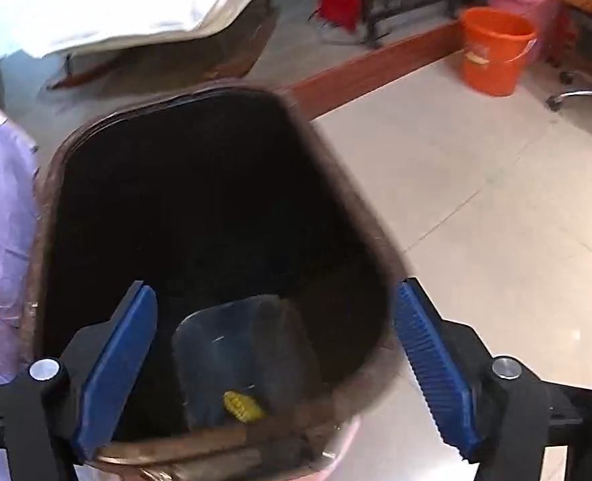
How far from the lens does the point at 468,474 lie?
0.618 meters

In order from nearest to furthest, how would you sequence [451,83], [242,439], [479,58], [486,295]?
[242,439]
[486,295]
[479,58]
[451,83]

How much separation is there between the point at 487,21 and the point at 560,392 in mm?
1641

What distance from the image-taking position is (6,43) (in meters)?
1.849

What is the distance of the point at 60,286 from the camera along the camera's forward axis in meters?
0.240

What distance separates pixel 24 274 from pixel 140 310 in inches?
6.94

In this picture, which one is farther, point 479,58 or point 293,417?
point 479,58

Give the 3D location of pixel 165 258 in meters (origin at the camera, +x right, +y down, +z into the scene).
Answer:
(-0.146, 0.023, 0.453)

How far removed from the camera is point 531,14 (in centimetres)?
123.2

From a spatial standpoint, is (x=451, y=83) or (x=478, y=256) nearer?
(x=478, y=256)

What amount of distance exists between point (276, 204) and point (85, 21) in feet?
3.247

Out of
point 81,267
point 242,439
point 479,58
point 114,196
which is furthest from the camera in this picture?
point 479,58

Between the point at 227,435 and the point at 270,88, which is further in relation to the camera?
the point at 270,88

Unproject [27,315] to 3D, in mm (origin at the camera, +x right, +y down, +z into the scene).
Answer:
(-147, 47, 194)

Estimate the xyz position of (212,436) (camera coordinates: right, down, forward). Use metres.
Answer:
(-0.033, 0.082, 0.155)

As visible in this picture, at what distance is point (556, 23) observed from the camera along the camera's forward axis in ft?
4.388

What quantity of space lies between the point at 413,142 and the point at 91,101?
1.070 m

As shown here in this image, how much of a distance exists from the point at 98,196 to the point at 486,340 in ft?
2.495

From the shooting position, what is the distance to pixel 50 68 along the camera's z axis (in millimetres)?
1544

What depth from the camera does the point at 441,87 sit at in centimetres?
138.3

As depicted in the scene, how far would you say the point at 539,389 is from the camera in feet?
0.240

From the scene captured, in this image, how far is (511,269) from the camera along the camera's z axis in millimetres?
878

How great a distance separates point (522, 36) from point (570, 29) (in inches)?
18.45
